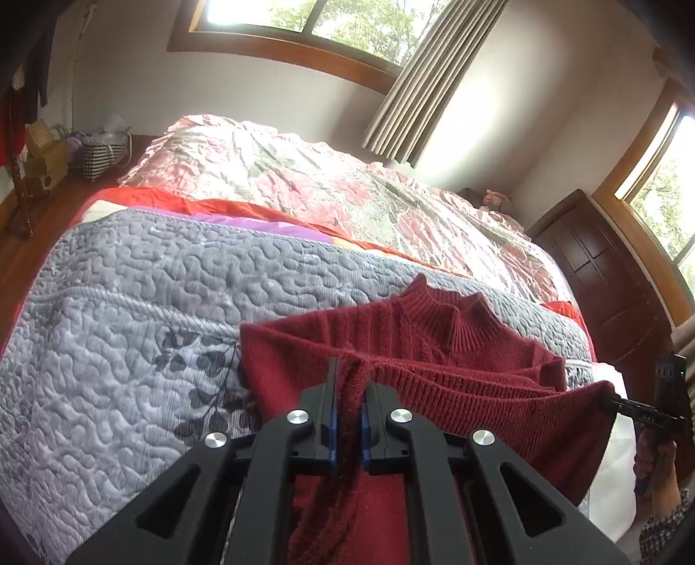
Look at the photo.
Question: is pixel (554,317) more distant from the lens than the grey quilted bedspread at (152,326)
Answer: yes

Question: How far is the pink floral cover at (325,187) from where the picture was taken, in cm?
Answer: 87.5

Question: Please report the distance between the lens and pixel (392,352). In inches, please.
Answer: 11.2

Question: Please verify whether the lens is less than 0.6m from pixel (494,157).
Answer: no

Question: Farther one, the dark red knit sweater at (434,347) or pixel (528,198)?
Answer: pixel (528,198)

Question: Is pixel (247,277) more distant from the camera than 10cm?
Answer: yes

